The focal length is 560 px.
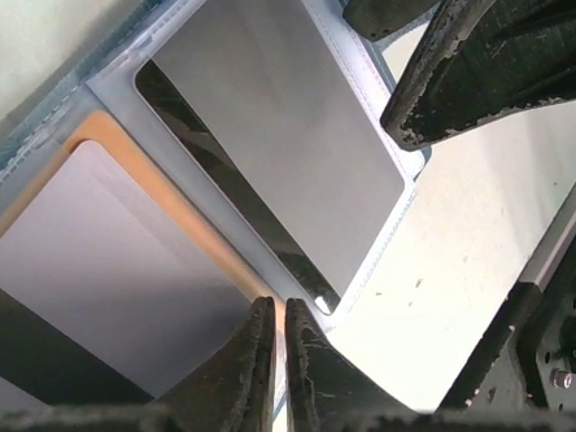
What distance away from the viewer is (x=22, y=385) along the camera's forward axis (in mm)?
104

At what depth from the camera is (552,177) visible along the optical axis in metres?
0.295

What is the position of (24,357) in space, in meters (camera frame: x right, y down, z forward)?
(-0.050, 0.027, 0.104)

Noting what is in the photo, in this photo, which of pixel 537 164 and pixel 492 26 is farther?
pixel 537 164

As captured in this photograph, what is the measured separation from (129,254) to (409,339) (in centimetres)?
12.7

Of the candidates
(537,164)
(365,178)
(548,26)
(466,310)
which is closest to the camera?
(548,26)

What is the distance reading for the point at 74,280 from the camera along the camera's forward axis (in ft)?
0.365

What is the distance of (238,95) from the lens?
136 mm

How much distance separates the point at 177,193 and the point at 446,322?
0.145 metres

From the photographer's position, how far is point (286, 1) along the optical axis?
0.146 m

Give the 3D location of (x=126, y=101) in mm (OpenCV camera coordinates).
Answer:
(-34, -24, 118)

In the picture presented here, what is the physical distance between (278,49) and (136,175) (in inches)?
2.01

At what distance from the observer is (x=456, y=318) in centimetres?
23.4

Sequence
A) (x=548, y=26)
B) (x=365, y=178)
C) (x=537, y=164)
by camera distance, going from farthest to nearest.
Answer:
1. (x=537, y=164)
2. (x=365, y=178)
3. (x=548, y=26)

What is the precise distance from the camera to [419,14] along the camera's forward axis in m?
0.161

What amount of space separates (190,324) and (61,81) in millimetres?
60

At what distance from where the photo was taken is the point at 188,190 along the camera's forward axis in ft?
0.421

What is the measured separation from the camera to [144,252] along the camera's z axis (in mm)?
122

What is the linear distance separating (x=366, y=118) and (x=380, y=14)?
1.15 inches

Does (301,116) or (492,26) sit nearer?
(492,26)

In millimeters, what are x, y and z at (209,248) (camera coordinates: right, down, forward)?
(-19, 8, 133)

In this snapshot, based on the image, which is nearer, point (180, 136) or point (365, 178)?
point (180, 136)

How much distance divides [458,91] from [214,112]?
5.6 cm
